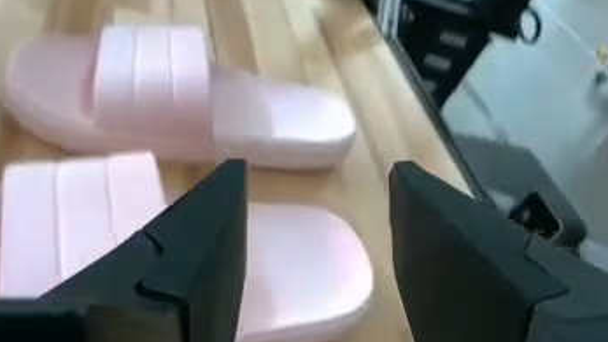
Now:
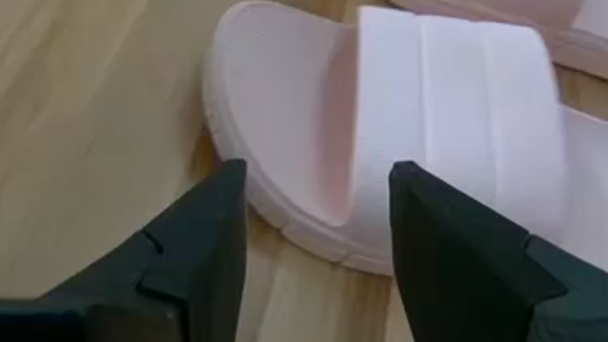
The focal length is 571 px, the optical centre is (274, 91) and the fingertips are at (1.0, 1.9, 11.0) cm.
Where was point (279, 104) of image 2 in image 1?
out of view
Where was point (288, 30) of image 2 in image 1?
out of view
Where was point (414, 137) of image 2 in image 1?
[52, 270]
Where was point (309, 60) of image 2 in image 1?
out of view
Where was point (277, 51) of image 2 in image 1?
out of view
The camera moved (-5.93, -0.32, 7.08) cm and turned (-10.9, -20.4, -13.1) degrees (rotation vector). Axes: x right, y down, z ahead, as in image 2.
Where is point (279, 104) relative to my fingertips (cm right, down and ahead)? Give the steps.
In image 1: out of view, so can't triangulate
Depth ≈ 21.5 cm
Right of the camera = (x - centre x) × depth / focal length = (279 - 274) × 21.5 / 571 = 0.2 cm
Down from the camera = (y - centre y) × depth / focal length = (104 - 91) × 21.5 / 571 = 0.5 cm
From the fingertips = (right, down, depth) - fingertips = (0.2, 0.5, 21.5) - (1.0, 1.9, 11.0) = (-0.8, -1.4, 10.5) cm
If I closed now, would that point be between the fingertips? no
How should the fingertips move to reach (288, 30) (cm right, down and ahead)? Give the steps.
In image 1: out of view, so can't triangulate
Depth ≈ 23.4 cm
Right of the camera = (x - centre x) × depth / focal length = (288 - 274) × 23.4 / 571 = 0.6 cm
Down from the camera = (y - centre y) × depth / focal length = (30 - 91) × 23.4 / 571 = -2.5 cm
From the fingertips = (right, down, depth) - fingertips = (0.6, -2.5, 23.4) - (1.0, 1.9, 11.0) = (-0.4, -4.4, 12.4) cm
If I closed now, would that point be between the fingertips? no
